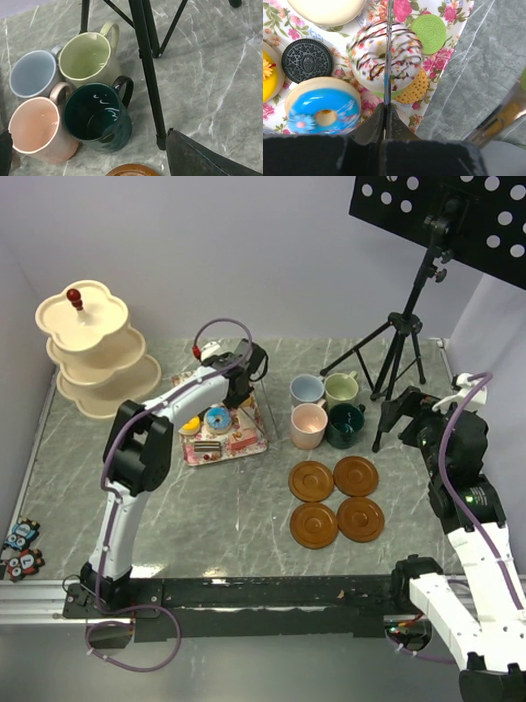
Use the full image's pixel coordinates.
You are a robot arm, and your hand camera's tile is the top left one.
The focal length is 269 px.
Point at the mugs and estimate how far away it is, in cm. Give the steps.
Position in the image: (96, 116)
Edge pixels: (81, 86), (112, 151)
Span in pixels = sqrt((112 - 81)**2 + (151 - 86)**2) = 72 px
Real span ~ 10.8 cm
Distance = focal length * real span / span in pixels = 269 * 10.8 / 72 = 40.4 cm
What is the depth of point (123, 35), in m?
0.519
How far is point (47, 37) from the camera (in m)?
0.588
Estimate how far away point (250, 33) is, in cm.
43.5
